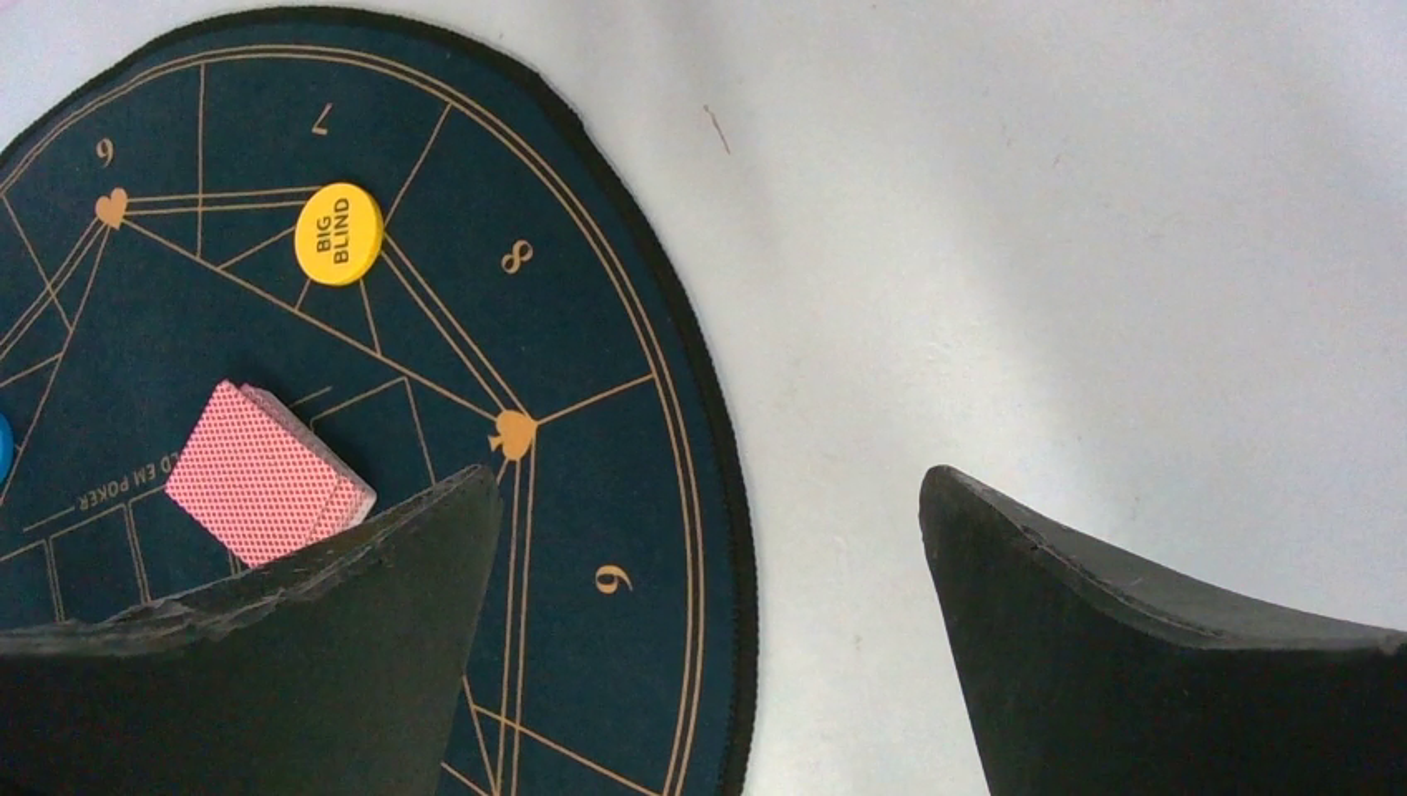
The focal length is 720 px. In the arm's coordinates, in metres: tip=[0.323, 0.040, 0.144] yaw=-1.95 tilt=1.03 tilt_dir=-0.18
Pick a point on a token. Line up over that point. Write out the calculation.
Token: at (339, 232)
Spot straight below the gripper: (821, 481)
Offset right in the image ≈ -0.228 m
Offset up in the image ≈ 0.122 m
Image right, in the arm's axes = (cos(yaw), sin(yaw)) = (cos(-1.95), sin(-1.95)) = (-0.370, -0.929)
Image up, in the arm's axes = (-sin(yaw), cos(yaw)) = (0.929, -0.370)
Move = offset right × image right + offset up × image up = -0.228 × (-0.370, -0.929) + 0.122 × (0.929, -0.370) = (0.198, 0.167) m
New position = tip + move = (0.323, 0.040) + (0.198, 0.167) = (0.521, 0.207) m
Distance to move = √(0.198² + 0.167²) = 0.259 m
Lined up to begin with (within 0.02 m)? 0.259 ≥ 0.02, so no
